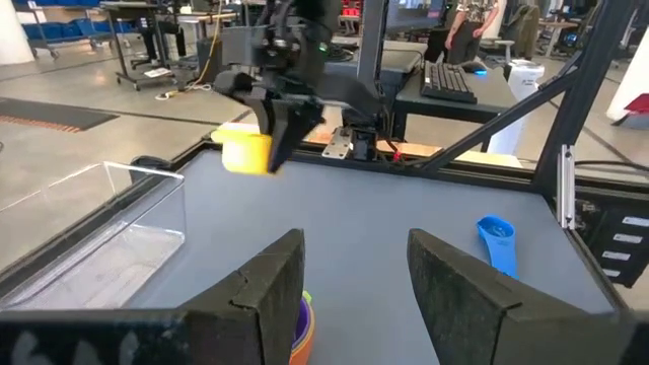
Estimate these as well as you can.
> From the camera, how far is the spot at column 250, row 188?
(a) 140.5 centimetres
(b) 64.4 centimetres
b
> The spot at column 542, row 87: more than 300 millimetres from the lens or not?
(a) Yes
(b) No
a
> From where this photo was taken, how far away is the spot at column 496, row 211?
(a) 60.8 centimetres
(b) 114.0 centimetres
a
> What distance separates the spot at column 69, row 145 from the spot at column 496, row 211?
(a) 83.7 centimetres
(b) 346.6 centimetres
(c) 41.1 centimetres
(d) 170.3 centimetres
b
